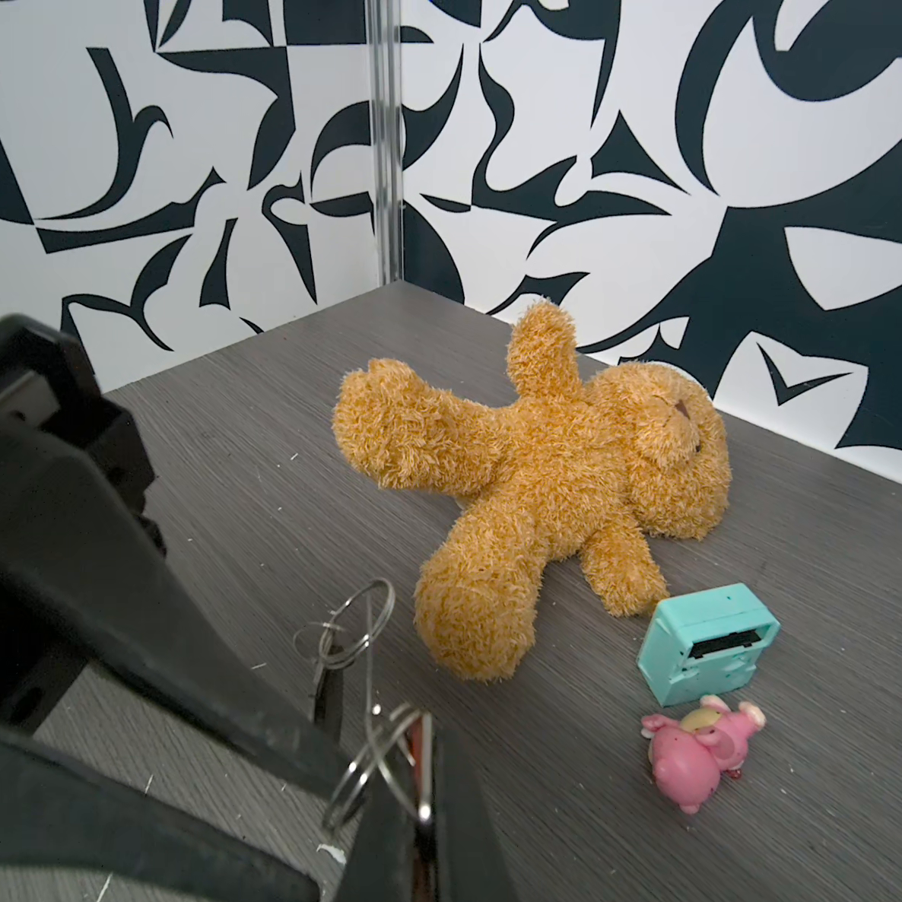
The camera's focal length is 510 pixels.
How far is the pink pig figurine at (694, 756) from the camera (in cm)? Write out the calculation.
True span ≈ 5.4 cm
Edge pixels: (653, 770), (749, 738)
Apparent span = √((749 - 653)² + (770 - 738)²) = 101 px
Distance from the camera = focal length · true span / apparent span = 510 · 5.4 / 101 = 27.3 cm
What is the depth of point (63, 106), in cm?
51.2
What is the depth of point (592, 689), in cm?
31.9
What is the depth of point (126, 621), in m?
0.084
